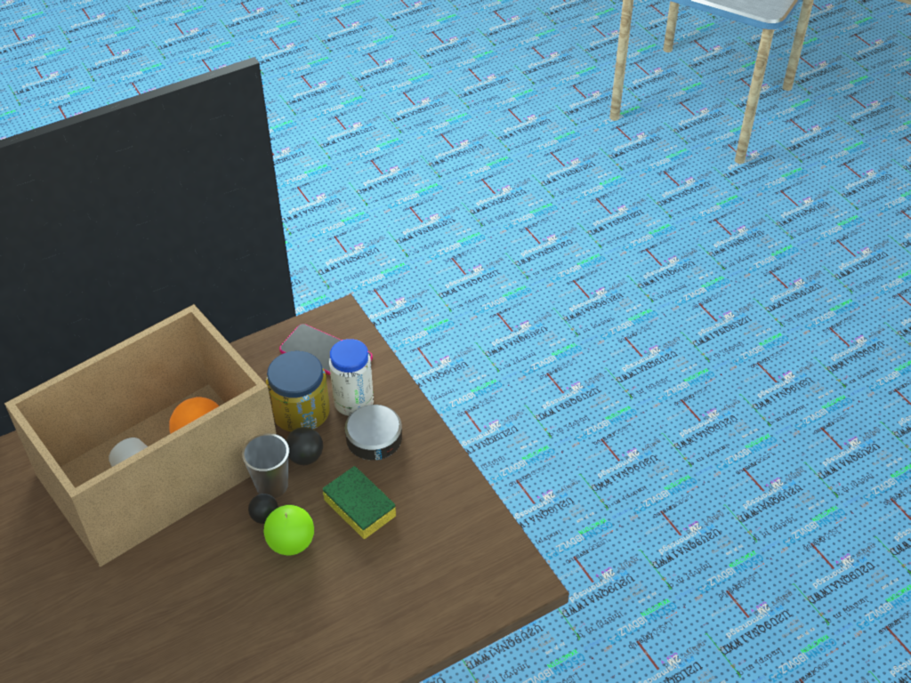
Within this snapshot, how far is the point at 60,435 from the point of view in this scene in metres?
1.786

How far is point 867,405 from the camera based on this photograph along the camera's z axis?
9.246ft

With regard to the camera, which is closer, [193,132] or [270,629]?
[270,629]

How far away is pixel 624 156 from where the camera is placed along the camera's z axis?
340.7 cm

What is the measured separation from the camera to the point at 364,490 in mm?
1766

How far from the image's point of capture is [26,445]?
173.3cm

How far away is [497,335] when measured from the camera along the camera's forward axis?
296.4 centimetres

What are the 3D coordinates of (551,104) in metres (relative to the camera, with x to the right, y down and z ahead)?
(0.277, -0.687, 3.561)

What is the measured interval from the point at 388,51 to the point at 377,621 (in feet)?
7.979

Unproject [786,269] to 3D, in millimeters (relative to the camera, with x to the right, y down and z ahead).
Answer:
(839, -184, 3113)

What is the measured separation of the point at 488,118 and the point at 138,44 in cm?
112.6

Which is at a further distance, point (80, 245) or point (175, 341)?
point (80, 245)

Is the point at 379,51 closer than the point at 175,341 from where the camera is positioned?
No

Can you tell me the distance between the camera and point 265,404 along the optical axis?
1735 millimetres

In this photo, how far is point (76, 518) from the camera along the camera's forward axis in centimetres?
166.2

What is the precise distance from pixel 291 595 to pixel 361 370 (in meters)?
0.345

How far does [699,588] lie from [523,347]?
735 millimetres
